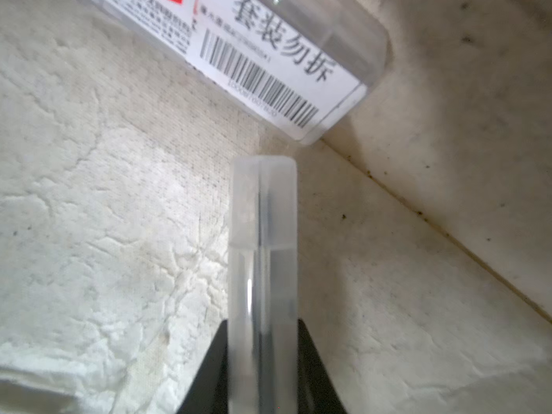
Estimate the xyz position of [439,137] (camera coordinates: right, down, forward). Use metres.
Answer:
(0.058, -0.024, 0.096)

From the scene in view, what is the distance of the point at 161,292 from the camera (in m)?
0.12

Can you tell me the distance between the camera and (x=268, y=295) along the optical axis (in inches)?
3.09

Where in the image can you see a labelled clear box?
(261,54)

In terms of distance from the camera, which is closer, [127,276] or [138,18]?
[138,18]

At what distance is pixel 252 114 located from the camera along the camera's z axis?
10.3cm

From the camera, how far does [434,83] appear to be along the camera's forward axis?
0.08m

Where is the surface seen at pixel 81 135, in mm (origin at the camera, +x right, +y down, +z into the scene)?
(-76, -26, 98)

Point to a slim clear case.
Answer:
(262,222)

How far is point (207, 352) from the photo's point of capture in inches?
3.12

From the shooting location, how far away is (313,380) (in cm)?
7.0

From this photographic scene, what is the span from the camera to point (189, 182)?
0.358 feet

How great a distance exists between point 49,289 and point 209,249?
6.6 cm

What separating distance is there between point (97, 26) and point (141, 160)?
0.150ft

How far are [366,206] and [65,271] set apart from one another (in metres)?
0.14

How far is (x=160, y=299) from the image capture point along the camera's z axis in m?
0.12

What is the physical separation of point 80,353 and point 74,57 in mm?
109

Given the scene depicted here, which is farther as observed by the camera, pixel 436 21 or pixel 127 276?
pixel 127 276

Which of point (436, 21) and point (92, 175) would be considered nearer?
point (436, 21)
